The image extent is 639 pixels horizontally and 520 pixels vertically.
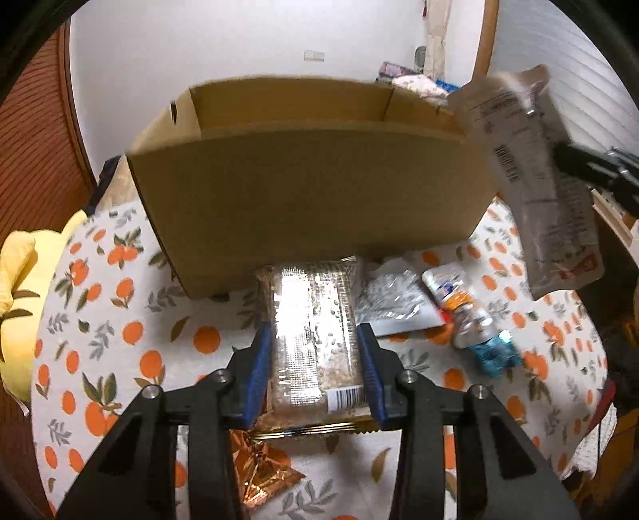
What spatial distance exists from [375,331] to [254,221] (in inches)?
4.31

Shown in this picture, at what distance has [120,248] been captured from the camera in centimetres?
19.7

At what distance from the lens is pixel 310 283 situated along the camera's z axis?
0.127 metres

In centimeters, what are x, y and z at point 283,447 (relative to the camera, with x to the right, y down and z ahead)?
(-2.0, 10.6, 11.4)

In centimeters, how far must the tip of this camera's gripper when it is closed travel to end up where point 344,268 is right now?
3.7

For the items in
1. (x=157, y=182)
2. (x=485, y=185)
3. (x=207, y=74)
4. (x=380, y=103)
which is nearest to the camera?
(x=157, y=182)

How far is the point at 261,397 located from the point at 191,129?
0.870ft

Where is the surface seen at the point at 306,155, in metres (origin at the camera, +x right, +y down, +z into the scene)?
(-0.006, -0.054, 0.112)

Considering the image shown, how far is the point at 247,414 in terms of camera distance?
63 mm

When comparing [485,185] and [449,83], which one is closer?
[485,185]

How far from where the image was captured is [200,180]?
0.103 metres

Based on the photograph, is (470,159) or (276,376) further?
(470,159)

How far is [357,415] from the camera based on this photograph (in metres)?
0.092

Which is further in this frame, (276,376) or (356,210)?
(356,210)

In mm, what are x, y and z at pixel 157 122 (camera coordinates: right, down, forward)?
(-103, -93, 113)

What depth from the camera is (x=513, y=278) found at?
22.3cm

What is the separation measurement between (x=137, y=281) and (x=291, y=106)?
0.284m

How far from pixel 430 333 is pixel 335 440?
0.107 metres

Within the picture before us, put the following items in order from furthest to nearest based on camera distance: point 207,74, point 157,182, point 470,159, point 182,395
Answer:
1. point 207,74
2. point 470,159
3. point 157,182
4. point 182,395

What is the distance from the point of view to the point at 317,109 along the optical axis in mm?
300

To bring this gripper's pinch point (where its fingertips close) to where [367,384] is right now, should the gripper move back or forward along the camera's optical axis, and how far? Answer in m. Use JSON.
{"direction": "back", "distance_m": 0.045}

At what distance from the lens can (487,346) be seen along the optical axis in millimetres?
151

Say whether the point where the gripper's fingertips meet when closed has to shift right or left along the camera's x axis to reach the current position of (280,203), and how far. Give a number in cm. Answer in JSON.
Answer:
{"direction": "left", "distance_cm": 2.1}

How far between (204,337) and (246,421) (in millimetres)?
111

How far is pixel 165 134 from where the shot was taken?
13.0 cm

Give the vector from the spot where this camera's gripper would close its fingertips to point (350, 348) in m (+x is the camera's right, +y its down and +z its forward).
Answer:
(0.015, 0.002, -0.025)

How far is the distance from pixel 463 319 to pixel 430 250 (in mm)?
88
